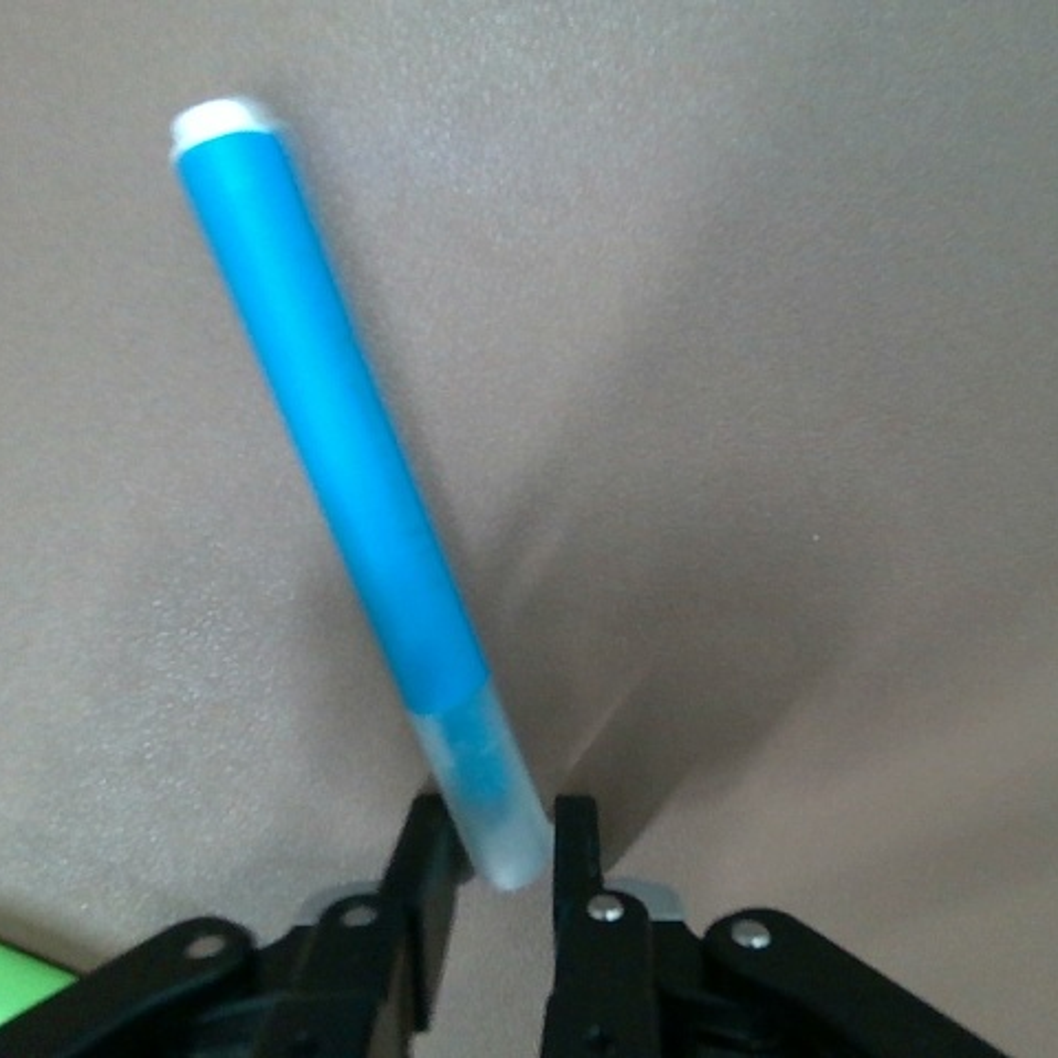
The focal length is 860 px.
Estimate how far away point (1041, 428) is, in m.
0.15
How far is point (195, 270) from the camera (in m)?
0.14
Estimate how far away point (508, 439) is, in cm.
14.4
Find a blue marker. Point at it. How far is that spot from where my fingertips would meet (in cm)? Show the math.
Where the fingertips would meet: pixel (504, 843), depth ≈ 16.4 cm
Blue marker: pixel (230, 153), depth ≈ 11.9 cm
Ahead = object depth − fingertip depth = 11.9 − 16.4 = -4.5 cm
Right of the fingertips ≈ -3.6 cm
Down from the fingertips ≈ -11.3 cm
Total distance = √(ahead² + right² + down²) = √((-4.5)² + (-3.6)² + (-11.3)²) = 12.7 cm
